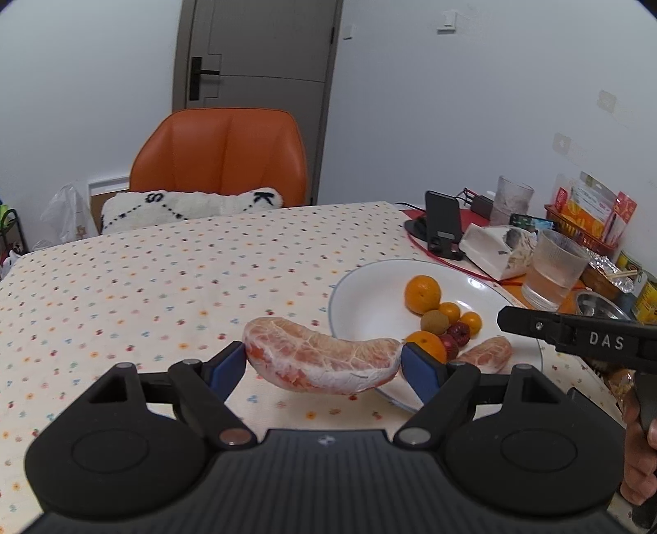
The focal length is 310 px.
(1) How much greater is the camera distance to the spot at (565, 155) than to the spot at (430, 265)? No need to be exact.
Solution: From the viewpoint, the spot at (565, 155) is farther than the spot at (430, 265) by approximately 262 millimetres.
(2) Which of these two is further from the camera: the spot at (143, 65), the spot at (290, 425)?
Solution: Measured from the camera, the farther of the spot at (143, 65) and the spot at (290, 425) is the spot at (143, 65).
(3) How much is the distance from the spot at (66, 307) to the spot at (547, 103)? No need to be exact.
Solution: A string stretched from the spot at (66, 307) to the spot at (547, 103) would measure 1104 millimetres.
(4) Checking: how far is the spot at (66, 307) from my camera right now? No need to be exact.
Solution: The scene depth at the spot at (66, 307) is 245 millimetres.
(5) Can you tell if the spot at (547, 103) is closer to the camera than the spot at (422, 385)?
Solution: no
